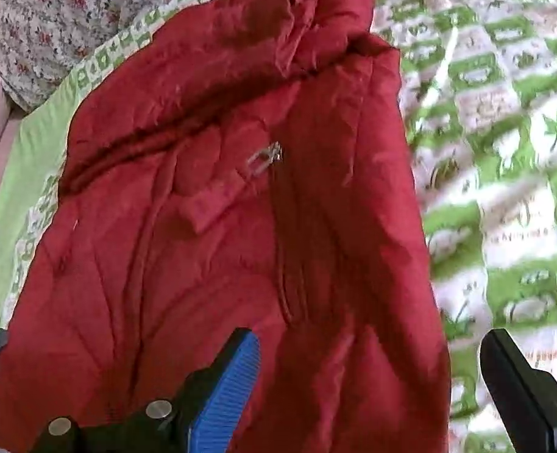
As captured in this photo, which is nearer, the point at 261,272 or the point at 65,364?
the point at 261,272

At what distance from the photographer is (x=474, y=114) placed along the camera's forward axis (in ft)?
0.68

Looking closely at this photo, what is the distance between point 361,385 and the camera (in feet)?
0.38

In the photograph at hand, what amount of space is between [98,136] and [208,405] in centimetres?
41.2

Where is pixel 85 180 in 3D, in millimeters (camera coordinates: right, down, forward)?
(-250, -58, 434)

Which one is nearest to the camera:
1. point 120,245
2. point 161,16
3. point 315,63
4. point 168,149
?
point 315,63

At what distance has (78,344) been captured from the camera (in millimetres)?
319

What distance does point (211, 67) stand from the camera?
32.7cm

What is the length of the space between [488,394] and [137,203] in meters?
0.34

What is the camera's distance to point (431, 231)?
180 mm

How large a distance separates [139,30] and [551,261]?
0.78 m

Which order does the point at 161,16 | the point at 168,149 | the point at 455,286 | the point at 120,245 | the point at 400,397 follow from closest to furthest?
the point at 400,397 < the point at 455,286 < the point at 120,245 < the point at 168,149 < the point at 161,16

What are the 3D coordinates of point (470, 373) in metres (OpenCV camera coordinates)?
(0.076, 0.061, 0.131)

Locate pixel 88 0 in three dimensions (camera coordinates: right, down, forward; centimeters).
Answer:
(-43.0, -45.8, 61.3)

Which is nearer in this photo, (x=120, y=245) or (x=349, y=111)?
(x=349, y=111)

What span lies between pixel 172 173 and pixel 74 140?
0.24 m

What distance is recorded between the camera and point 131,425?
7.3 centimetres

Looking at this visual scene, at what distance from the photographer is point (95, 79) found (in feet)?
2.41

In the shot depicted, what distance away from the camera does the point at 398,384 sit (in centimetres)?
11.0

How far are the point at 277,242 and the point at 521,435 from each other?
156 mm

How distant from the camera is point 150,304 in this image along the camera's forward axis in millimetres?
258

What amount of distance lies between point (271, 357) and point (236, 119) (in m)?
0.22

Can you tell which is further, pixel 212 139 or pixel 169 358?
pixel 212 139
